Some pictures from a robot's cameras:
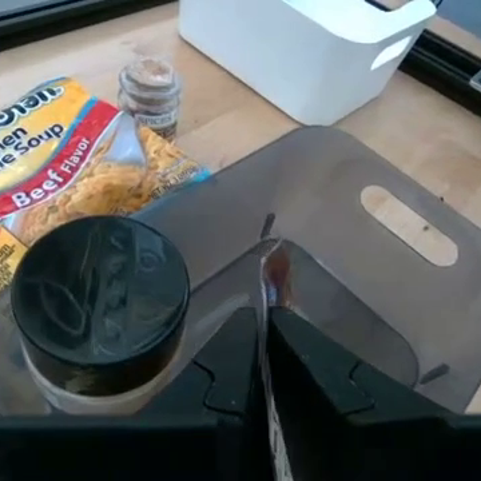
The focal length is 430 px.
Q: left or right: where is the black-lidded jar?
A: Left
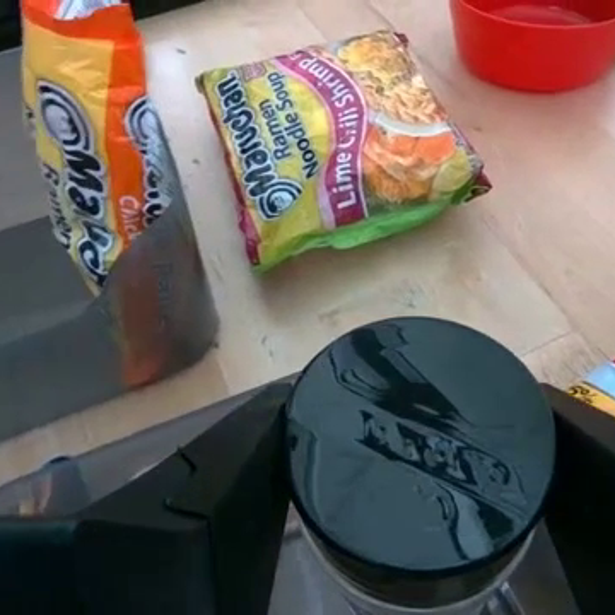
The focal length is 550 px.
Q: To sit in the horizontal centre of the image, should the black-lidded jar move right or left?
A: Left
